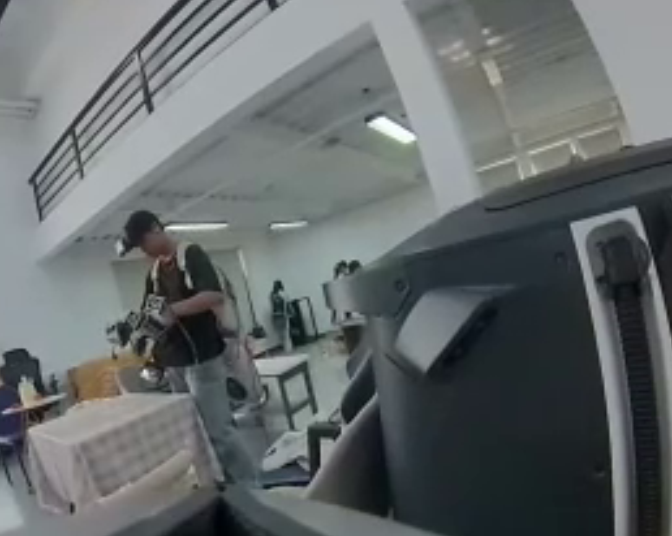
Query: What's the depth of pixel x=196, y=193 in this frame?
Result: Depth: 471.6 cm.
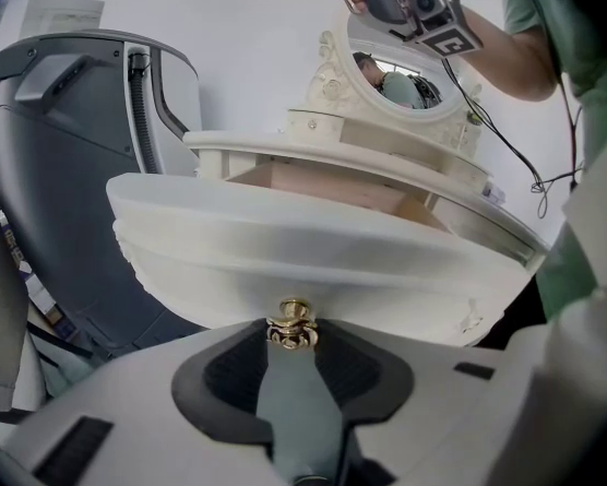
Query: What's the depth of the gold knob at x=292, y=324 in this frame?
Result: Depth: 9.1 cm.
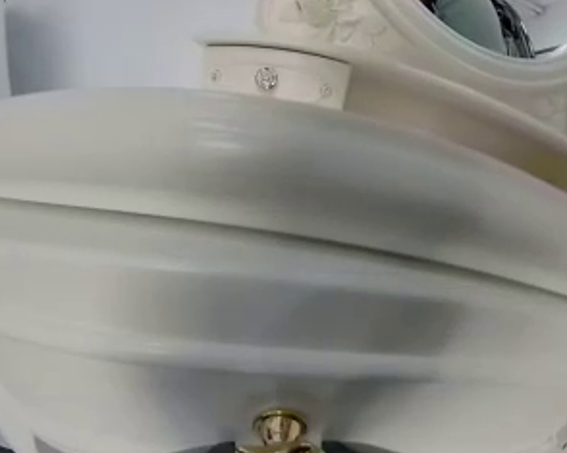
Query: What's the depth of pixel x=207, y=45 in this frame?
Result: Depth: 34.3 cm.
